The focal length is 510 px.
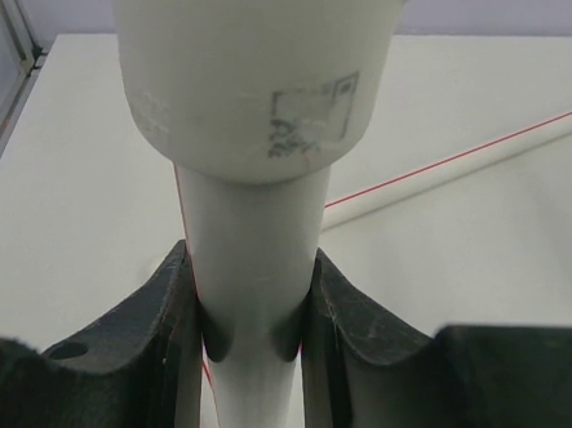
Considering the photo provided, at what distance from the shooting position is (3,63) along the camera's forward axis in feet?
2.092

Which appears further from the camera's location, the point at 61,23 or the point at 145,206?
the point at 61,23

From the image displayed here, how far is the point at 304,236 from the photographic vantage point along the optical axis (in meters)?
0.095

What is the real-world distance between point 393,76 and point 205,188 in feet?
1.914

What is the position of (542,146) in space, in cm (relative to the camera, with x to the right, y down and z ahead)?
(27.6, -7.3, 55.2)

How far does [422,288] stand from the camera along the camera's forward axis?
0.445m

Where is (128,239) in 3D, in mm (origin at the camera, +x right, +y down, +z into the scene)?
(-147, 23, 467)

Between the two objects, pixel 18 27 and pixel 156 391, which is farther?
pixel 18 27

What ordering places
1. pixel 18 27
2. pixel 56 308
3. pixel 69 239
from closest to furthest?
pixel 56 308
pixel 69 239
pixel 18 27

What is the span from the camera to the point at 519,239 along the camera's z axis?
18.87 inches

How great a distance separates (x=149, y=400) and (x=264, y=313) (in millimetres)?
46

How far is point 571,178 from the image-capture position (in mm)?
525

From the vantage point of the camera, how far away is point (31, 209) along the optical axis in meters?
0.485

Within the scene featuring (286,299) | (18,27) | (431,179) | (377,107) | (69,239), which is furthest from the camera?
(18,27)

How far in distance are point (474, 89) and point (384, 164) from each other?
0.571ft

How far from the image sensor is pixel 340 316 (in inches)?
3.63

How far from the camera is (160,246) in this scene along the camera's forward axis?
1.519ft

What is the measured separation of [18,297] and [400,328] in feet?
1.395

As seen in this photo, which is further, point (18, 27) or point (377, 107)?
point (18, 27)

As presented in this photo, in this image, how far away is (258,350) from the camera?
11.9 centimetres

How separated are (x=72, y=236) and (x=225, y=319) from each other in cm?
40.1

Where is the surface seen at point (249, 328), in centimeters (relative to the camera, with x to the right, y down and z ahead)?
(-0.8, 2.5, 11.1)

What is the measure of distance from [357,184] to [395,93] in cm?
15.4
